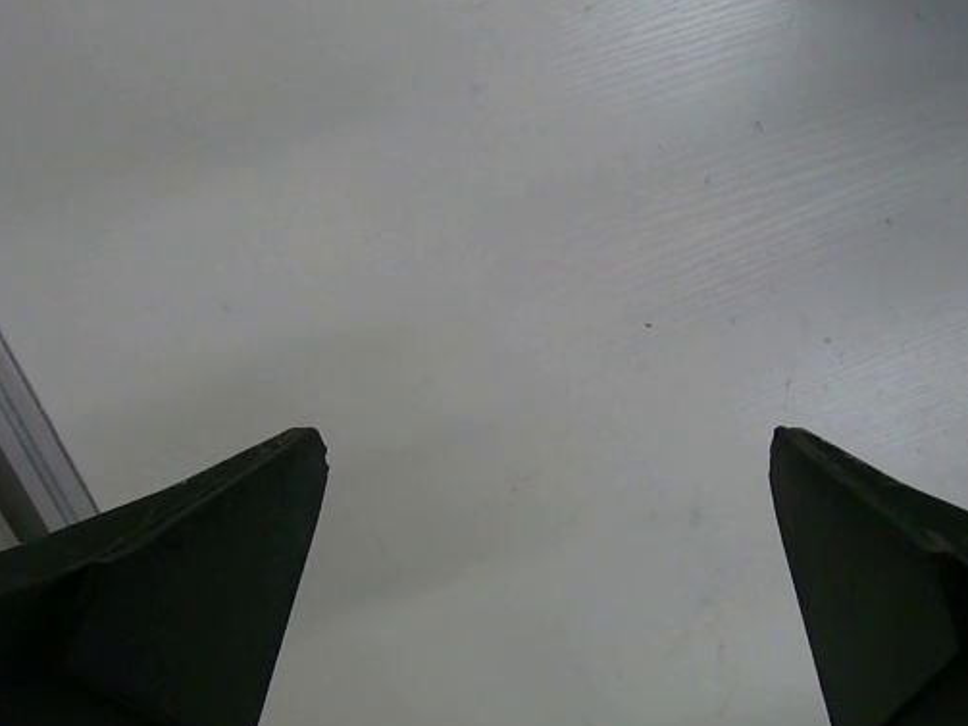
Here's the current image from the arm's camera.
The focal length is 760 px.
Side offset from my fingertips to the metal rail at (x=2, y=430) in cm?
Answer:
27.1 centimeters to the left
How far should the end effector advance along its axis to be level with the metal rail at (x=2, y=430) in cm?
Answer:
Around 12.3 centimeters
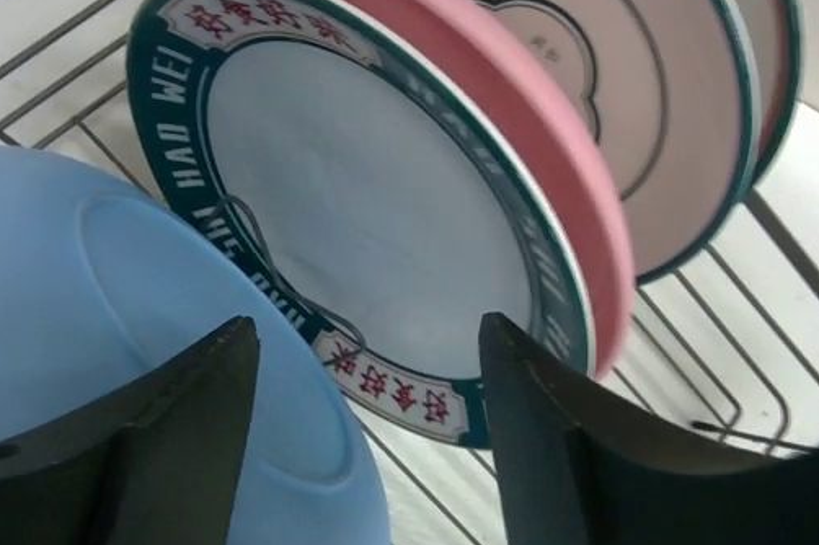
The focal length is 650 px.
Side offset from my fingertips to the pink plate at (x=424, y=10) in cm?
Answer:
1.4 centimeters to the right
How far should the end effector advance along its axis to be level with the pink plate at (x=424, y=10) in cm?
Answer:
Around 6.1 centimeters
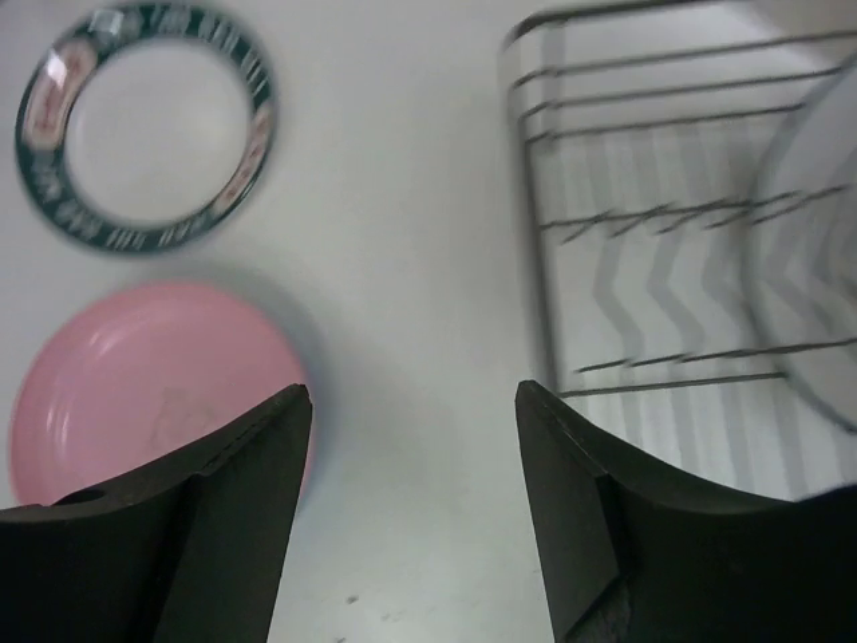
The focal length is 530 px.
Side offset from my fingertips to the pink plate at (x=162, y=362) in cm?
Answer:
17.8 centimeters to the left
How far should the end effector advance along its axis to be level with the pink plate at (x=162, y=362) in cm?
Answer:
Around 13.2 centimeters
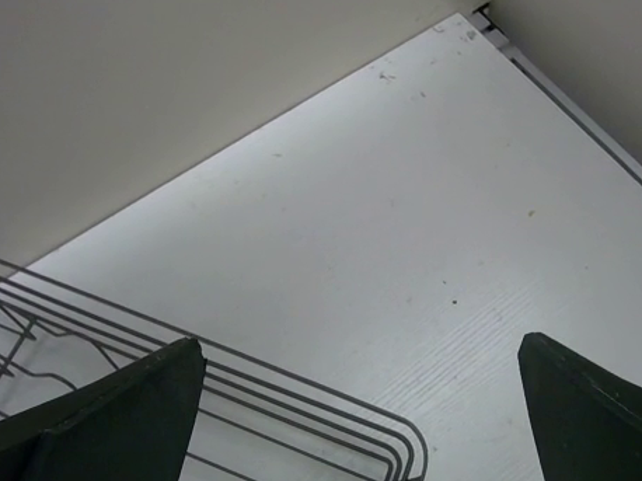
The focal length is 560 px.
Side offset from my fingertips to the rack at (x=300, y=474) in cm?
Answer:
5.2 centimeters to the left
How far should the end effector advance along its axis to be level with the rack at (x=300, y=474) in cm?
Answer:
Around 6.6 centimeters
